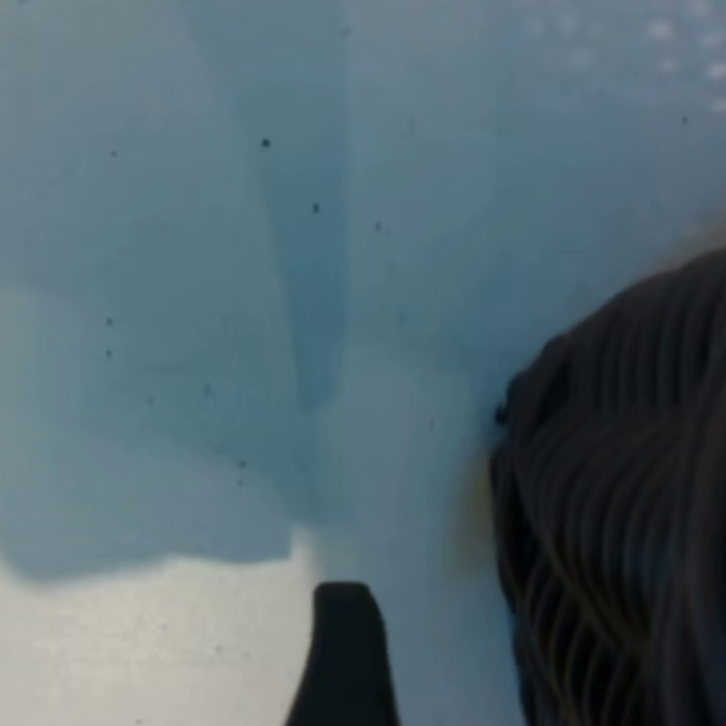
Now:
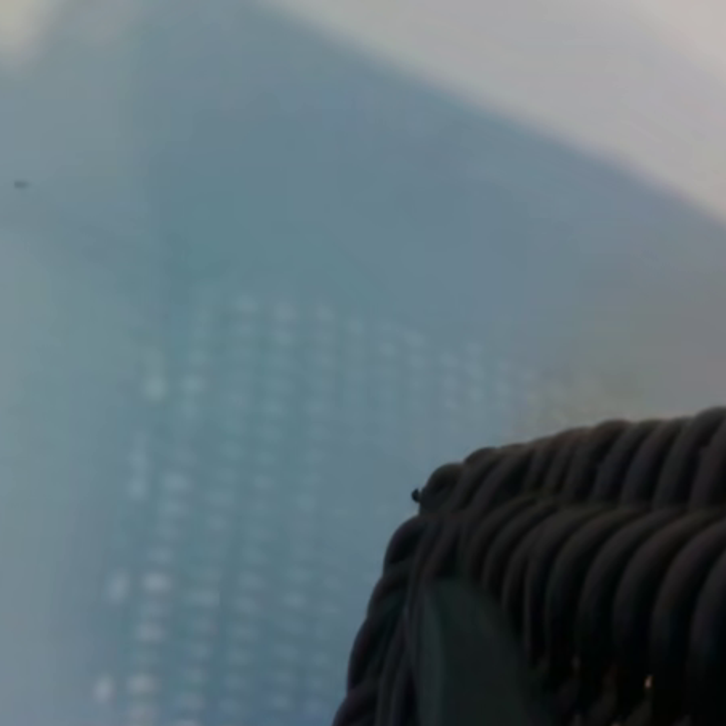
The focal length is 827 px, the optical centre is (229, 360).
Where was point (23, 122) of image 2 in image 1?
out of view
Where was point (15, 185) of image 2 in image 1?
out of view
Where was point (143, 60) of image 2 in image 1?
out of view
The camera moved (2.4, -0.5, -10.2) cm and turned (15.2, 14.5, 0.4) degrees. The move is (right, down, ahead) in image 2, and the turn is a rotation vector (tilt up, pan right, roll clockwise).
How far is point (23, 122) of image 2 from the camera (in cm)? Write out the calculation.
Same point in image 1: out of view, so can't triangulate
Depth by eye ≈ 19.9 cm
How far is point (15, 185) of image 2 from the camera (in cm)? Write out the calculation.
Same point in image 1: out of view, so can't triangulate
Depth by eye ≈ 19.7 cm
